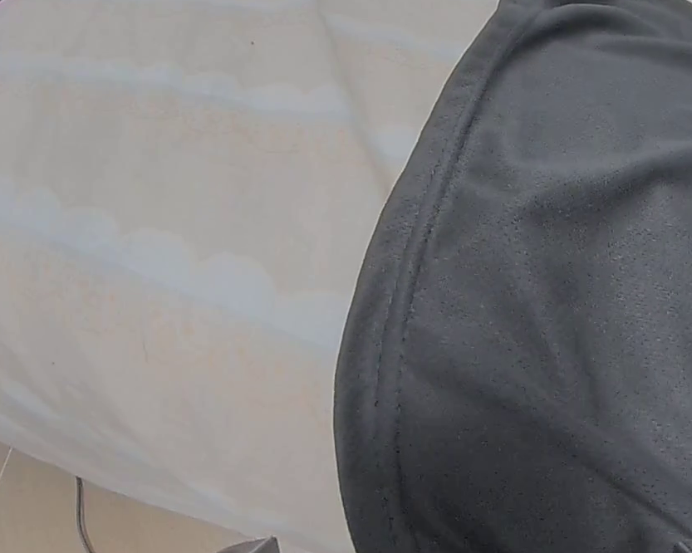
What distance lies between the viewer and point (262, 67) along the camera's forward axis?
0.18 meters

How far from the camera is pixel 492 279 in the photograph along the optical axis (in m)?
0.12

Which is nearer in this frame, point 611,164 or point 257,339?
point 257,339

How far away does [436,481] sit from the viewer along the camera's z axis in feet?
0.31

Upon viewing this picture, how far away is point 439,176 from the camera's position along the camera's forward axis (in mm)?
139

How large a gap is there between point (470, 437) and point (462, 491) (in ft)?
0.04

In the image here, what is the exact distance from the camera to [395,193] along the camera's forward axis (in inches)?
5.39

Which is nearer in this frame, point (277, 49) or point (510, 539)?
point (510, 539)

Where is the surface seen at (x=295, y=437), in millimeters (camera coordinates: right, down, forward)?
(-14, 40, 106)

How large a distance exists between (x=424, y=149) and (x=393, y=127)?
0.053ft

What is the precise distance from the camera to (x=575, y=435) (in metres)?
0.09

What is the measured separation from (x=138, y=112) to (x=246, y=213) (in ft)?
0.25

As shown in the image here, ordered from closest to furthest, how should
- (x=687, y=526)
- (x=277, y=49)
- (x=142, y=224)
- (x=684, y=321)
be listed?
1. (x=687, y=526)
2. (x=684, y=321)
3. (x=142, y=224)
4. (x=277, y=49)

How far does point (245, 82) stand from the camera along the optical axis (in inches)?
6.80

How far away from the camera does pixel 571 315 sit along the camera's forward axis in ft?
0.36

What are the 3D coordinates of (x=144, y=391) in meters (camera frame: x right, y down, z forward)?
(-0.056, 0.029, 0.116)

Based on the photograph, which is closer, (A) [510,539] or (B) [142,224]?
(A) [510,539]

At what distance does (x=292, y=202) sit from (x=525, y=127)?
91 mm

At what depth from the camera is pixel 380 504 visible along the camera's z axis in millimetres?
93

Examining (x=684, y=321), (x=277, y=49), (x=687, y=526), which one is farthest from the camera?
(x=277, y=49)

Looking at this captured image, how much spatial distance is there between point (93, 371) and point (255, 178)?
2.96 inches

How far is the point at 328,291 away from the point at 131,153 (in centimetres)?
9.4

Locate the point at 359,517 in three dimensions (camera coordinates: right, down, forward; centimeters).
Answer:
(0.1, 5.6, 9.2)
